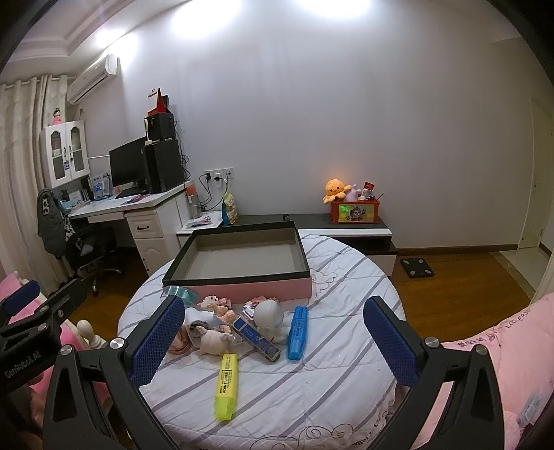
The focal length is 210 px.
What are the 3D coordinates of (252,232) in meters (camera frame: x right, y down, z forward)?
(-0.054, -0.014, 0.572)

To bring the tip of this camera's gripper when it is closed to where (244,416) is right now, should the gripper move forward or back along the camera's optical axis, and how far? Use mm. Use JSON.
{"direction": "forward", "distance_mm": 57}

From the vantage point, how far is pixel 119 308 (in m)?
1.299

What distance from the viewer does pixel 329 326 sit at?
0.311 m

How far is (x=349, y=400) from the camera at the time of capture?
0.192 m

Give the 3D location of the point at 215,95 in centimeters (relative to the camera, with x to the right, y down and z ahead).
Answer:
(-43.2, -107.1, 131.6)

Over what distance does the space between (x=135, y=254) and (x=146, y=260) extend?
0.908m

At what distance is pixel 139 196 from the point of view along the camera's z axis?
4.541ft

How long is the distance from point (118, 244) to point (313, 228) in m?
2.243

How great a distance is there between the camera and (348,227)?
134.8 centimetres

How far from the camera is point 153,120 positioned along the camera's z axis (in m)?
1.173

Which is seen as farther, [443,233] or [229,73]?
[443,233]

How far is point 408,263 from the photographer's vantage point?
1.528 metres

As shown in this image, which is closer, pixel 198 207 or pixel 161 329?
pixel 161 329

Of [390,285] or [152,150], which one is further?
[152,150]

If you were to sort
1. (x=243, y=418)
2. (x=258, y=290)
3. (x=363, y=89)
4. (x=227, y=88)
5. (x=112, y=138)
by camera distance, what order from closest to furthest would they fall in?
(x=243, y=418)
(x=258, y=290)
(x=363, y=89)
(x=227, y=88)
(x=112, y=138)

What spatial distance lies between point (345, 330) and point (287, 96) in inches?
59.23

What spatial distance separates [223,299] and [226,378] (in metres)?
0.144

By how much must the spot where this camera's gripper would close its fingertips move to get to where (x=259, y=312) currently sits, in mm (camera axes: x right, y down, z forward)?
(-20, 69, 156)

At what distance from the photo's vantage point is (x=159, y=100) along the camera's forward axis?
1.140m

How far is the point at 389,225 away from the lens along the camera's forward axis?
1579 mm

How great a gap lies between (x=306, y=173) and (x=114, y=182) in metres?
1.735

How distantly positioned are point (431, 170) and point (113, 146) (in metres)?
2.924

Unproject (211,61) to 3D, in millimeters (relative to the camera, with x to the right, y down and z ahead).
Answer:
(-476, -1363, 1188)

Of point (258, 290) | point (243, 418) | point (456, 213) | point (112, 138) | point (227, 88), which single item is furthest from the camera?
point (112, 138)

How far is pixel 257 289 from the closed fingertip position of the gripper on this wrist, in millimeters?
248

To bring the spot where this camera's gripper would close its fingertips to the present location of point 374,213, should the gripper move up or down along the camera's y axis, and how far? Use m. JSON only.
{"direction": "up", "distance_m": 0.198}
